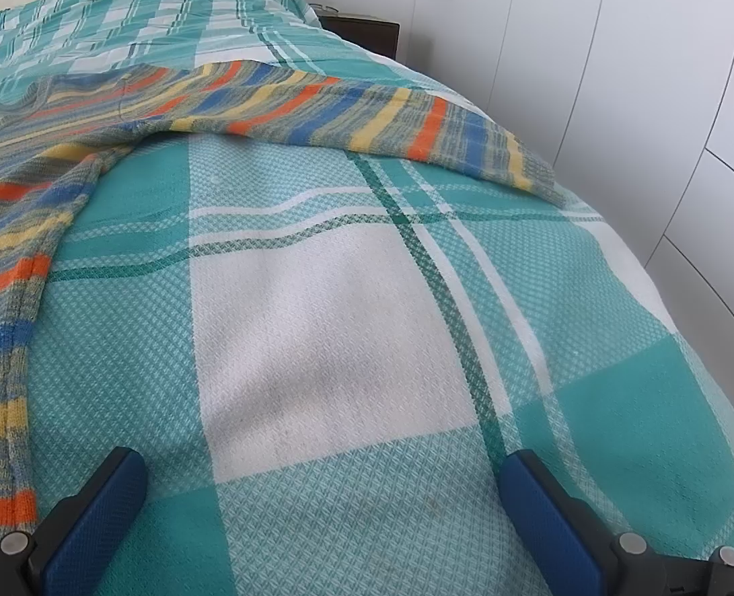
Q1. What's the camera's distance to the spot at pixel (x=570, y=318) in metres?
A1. 0.136 m

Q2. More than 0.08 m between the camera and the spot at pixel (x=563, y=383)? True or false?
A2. True

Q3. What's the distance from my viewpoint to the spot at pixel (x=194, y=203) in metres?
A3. 0.152 m

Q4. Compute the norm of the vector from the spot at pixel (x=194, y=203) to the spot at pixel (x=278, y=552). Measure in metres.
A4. 0.131 m

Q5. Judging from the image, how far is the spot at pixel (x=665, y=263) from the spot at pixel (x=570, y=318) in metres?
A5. 0.797 m

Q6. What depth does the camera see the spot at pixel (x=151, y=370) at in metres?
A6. 0.097 m

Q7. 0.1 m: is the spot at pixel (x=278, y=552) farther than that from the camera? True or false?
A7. False

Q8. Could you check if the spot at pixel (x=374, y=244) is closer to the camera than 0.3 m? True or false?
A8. True

